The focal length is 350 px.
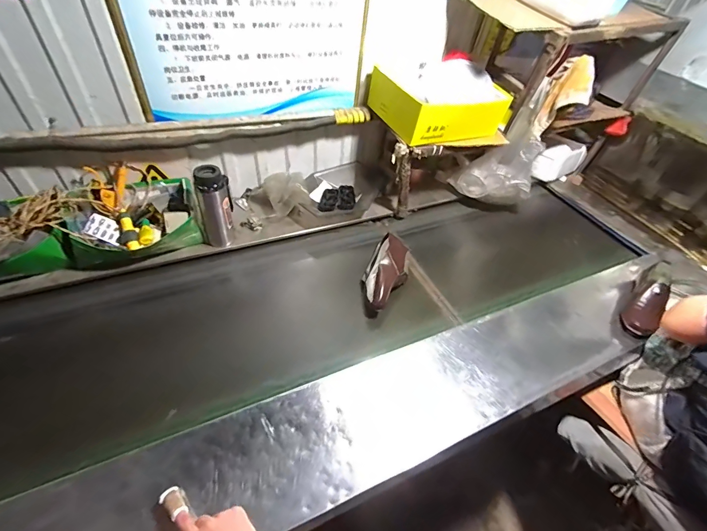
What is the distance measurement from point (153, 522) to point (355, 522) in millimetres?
1045

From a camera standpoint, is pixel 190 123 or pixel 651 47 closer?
pixel 190 123

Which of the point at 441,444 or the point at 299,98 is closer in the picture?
the point at 441,444

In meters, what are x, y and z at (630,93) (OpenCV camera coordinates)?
(0.983, -0.608, 1.251)

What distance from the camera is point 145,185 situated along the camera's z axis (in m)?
1.128

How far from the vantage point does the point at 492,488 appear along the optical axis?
4.309ft

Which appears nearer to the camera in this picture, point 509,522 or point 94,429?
point 94,429

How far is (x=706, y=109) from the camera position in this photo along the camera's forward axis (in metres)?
1.115

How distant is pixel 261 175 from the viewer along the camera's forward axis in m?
1.204

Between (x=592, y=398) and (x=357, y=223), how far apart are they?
85.4 cm

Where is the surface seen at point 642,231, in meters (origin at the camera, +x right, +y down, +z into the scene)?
(1.012, -0.120, 1.233)

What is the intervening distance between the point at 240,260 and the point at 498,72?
99.6 cm

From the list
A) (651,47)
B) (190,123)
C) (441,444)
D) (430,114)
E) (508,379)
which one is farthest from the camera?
(651,47)

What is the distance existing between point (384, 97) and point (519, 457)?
1357 mm

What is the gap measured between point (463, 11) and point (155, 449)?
1.315 m

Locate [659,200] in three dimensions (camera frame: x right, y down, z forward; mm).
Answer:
(1270, -272, 1464)

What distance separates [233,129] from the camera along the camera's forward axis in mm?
1026

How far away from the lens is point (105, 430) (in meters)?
0.802

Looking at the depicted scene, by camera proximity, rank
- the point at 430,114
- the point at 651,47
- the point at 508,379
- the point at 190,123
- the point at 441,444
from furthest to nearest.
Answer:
the point at 651,47 → the point at 190,123 → the point at 430,114 → the point at 508,379 → the point at 441,444

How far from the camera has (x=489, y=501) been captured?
129.4 centimetres

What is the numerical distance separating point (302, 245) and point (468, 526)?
46.30 inches

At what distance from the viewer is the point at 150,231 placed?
37.96 inches

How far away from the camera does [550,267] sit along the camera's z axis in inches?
51.99
